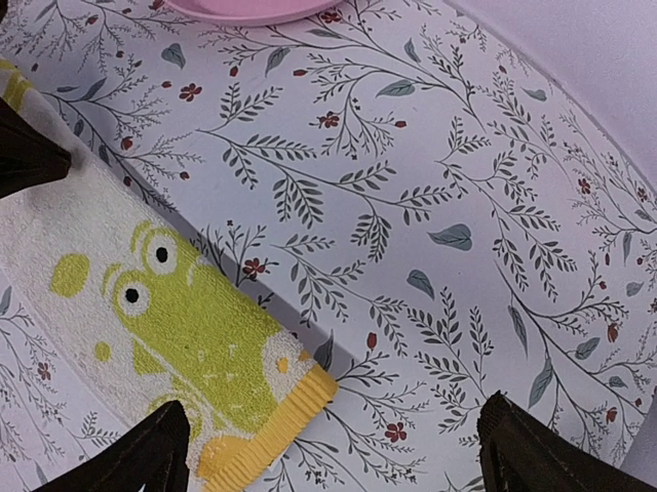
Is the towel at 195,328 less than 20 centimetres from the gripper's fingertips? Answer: Yes
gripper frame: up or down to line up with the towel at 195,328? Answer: Down
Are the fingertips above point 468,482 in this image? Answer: Yes
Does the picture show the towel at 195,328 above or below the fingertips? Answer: Above
